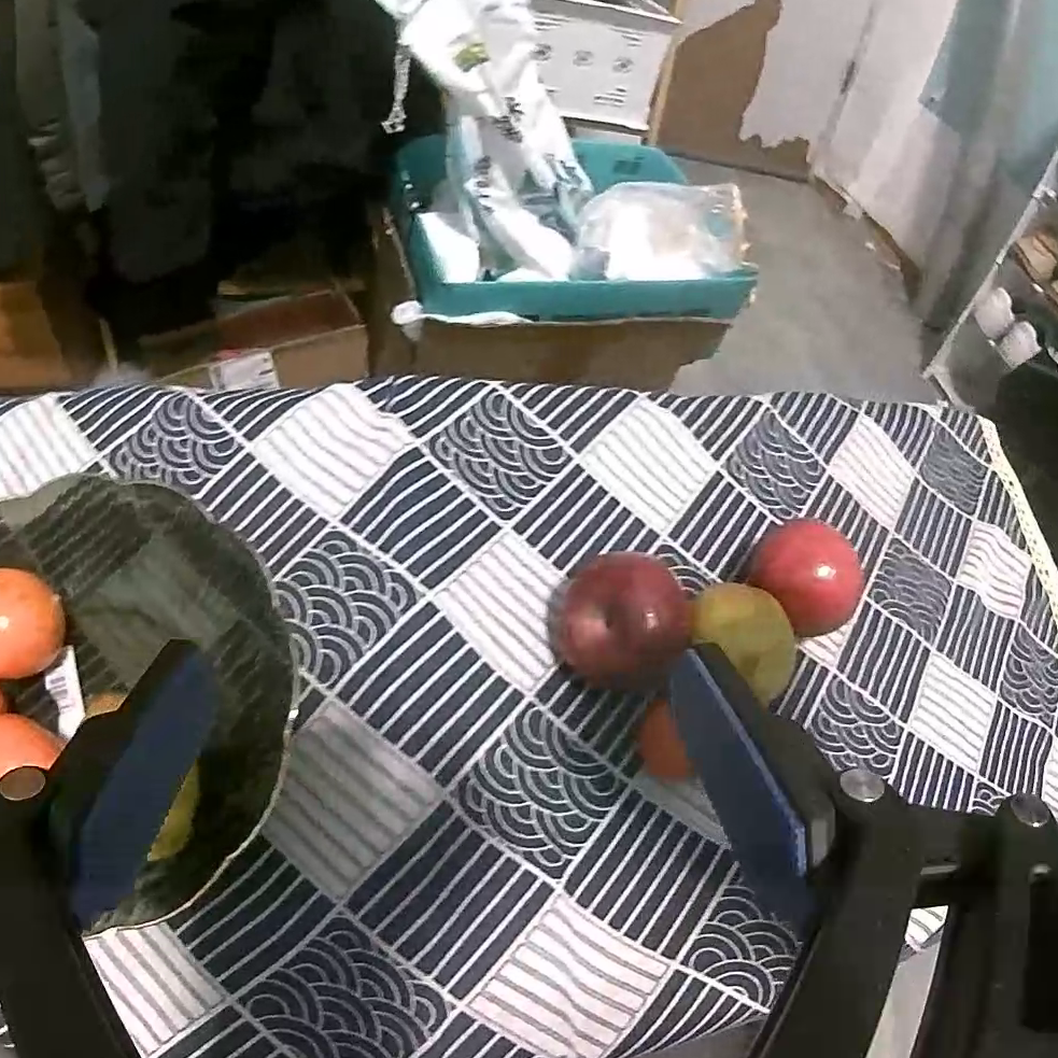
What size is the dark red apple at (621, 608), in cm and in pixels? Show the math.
Actual size ~ 6.7 cm
Edge pixels: (621, 553), (621, 688)
Apparent size = 688 - 553 = 135 px
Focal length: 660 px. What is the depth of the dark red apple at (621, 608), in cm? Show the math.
Depth = focal length * actual size / apparent size = 660 * 6.7 / 135 = 32.8 cm
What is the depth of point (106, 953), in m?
0.215
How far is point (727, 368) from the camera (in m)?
1.089
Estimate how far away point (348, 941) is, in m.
0.233
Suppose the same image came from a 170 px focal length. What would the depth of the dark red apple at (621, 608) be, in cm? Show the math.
Depth = focal length * actual size / apparent size = 170 * 6.7 / 135 = 8.4 cm
